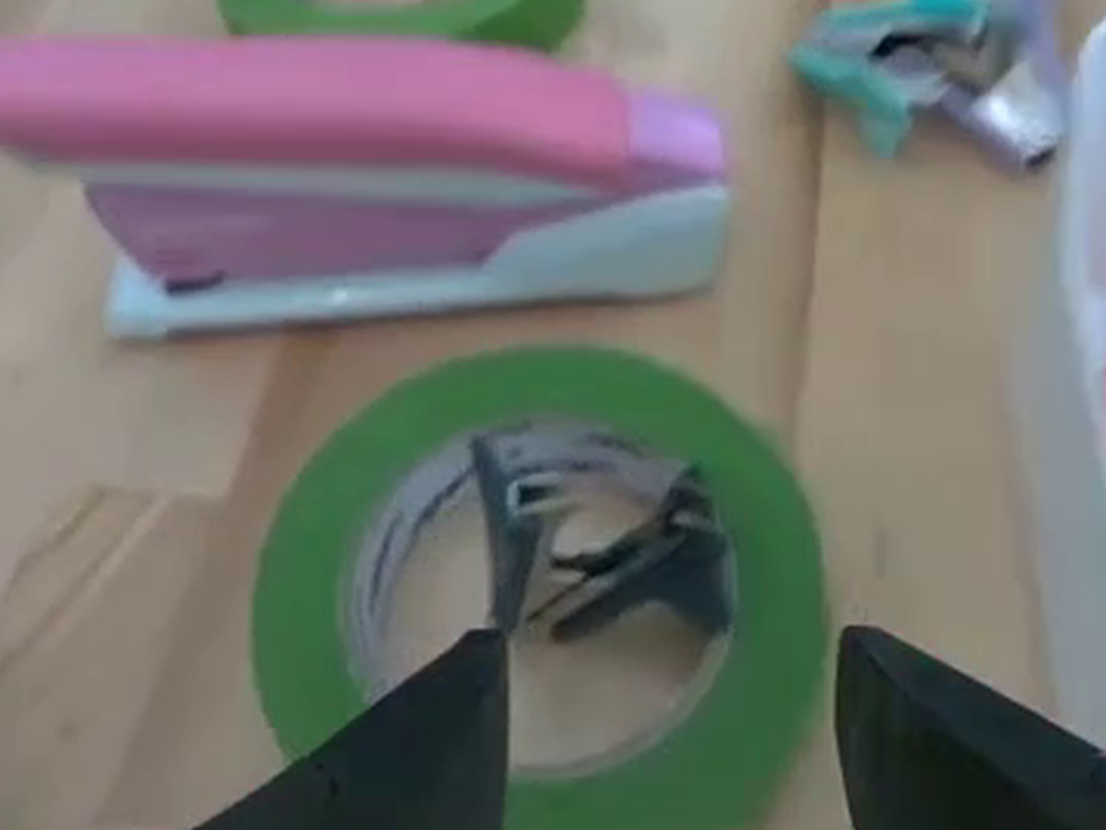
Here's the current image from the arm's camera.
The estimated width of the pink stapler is 7.0 cm.
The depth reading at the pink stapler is 23.0 cm.
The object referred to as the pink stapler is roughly 14.9 cm long.
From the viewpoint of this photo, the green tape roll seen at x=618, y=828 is 18.2 cm away.
